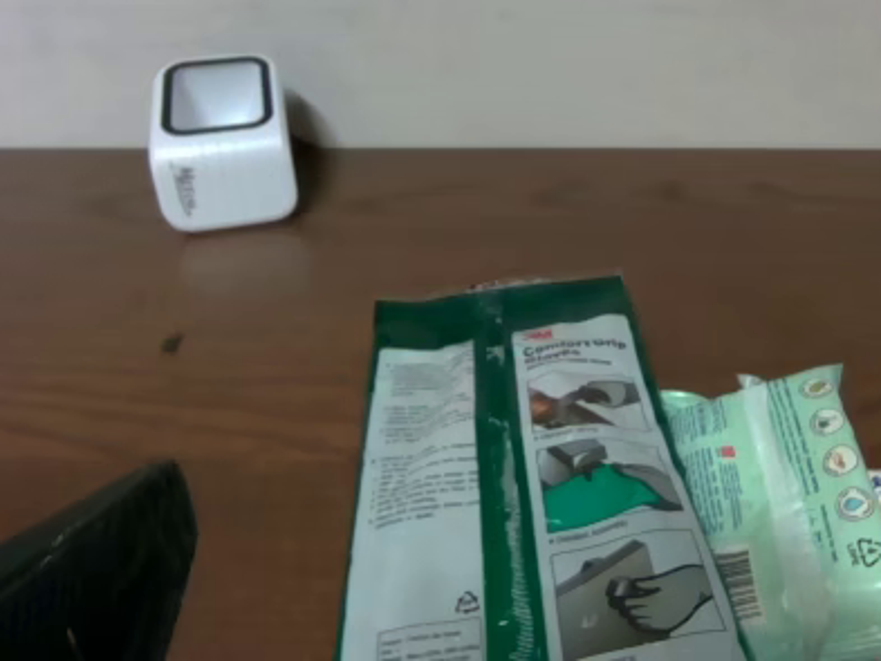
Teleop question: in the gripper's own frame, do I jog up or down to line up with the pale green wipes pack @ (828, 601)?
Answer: Down
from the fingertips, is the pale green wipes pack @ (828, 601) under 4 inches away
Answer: No
